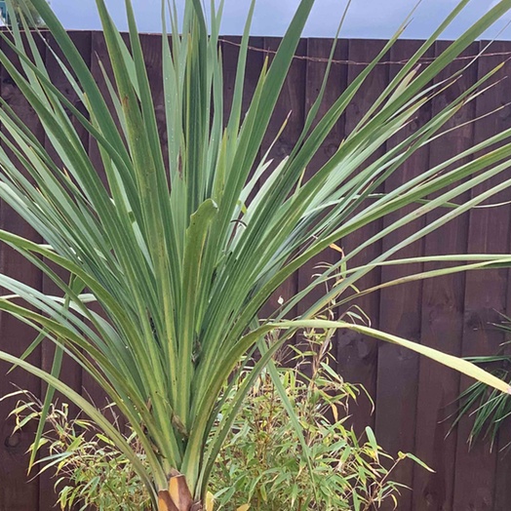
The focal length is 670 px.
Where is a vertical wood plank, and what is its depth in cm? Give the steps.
Position in the image: (349, 340)
Edge pixels: (361, 428), (367, 42)
Span in pixels = √((367 - 361)² + (428 - 42)²) = 386 px
Actual span ≈ 93.0 cm
Distance from the camera = focal length × actual span / span in pixels = 670 × 93.0 / 386 = 161.4 cm
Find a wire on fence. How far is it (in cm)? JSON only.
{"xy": [317, 58], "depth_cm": 156.9}
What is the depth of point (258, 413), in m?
1.079
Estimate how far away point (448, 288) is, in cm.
161.0
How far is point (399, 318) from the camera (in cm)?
161.0
